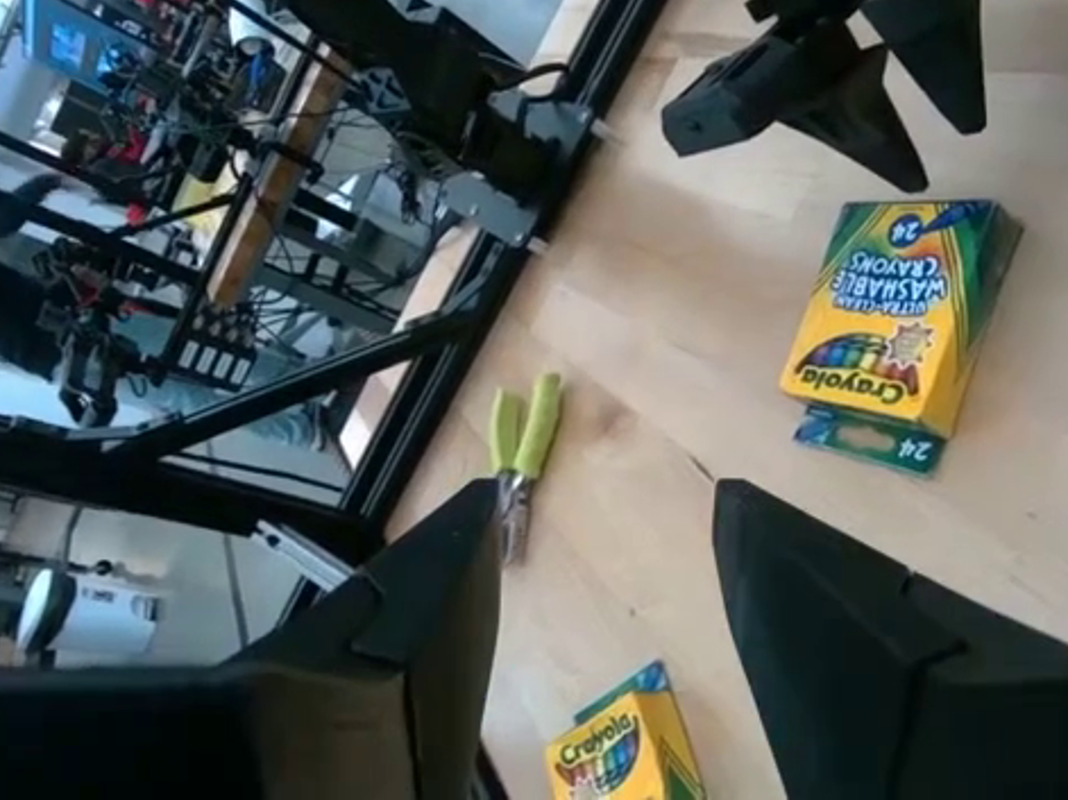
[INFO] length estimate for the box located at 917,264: 11.7 centimeters
